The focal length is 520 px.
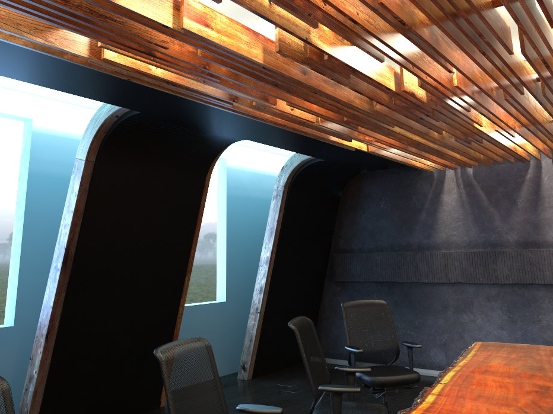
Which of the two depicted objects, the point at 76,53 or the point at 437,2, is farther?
the point at 76,53

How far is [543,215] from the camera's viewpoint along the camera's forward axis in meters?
7.13

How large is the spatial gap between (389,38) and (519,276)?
17.6 feet

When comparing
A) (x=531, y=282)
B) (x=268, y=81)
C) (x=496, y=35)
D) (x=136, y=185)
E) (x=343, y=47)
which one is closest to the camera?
(x=496, y=35)

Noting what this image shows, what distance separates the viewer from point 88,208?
202 inches

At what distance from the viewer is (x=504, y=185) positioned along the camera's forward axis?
7.43 meters

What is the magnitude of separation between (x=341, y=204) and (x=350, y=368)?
15.5ft

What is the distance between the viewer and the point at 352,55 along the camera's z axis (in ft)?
11.0

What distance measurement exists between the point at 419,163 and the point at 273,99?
3.90 meters

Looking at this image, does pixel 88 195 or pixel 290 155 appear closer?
pixel 88 195

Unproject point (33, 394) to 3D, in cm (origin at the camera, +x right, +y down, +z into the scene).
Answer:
(-228, 173, 516)

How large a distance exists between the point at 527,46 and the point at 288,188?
481 cm

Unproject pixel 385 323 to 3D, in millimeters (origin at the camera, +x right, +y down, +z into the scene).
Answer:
(1185, 1241, 5896)

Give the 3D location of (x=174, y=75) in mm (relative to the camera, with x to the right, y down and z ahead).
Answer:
(-720, -920, 3561)

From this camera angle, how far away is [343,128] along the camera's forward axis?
5.24 meters

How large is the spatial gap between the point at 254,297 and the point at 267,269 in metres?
0.46

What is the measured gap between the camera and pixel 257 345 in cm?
789

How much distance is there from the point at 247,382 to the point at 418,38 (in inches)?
234

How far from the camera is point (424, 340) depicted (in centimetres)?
803

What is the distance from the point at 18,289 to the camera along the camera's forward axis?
18.6 feet

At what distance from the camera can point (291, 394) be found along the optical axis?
703 cm

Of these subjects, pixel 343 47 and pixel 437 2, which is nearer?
pixel 437 2

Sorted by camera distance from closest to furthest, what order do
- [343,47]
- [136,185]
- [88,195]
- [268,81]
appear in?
[343,47] → [268,81] → [88,195] → [136,185]
